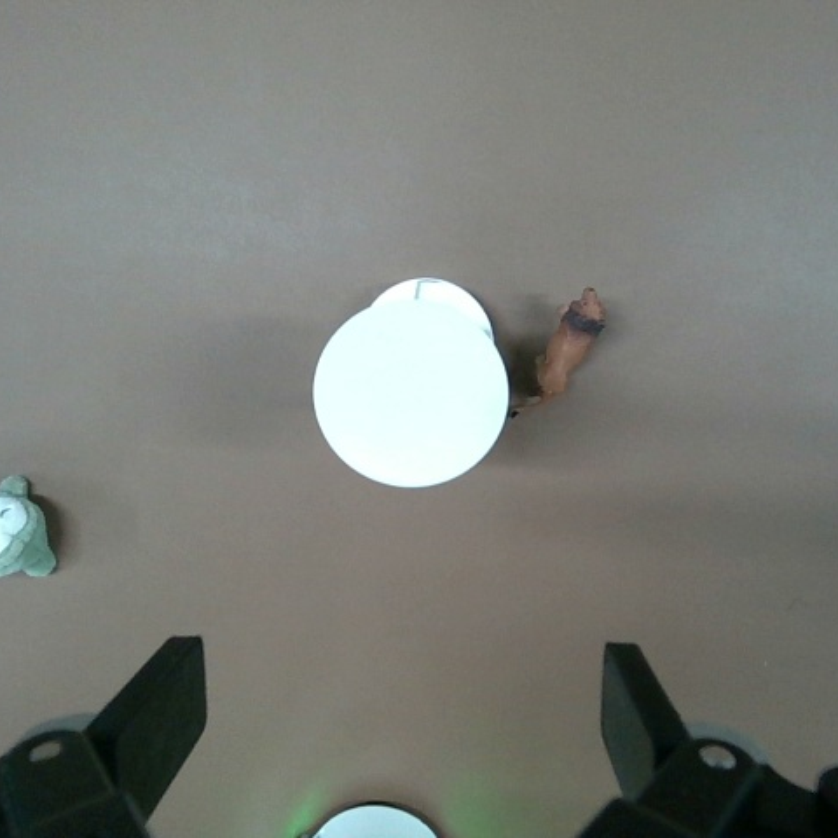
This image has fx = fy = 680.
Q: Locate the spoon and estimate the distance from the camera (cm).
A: This image doesn't seem to have a spoon in it.
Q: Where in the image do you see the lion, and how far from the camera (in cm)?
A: column 566, row 355, 56.1 cm
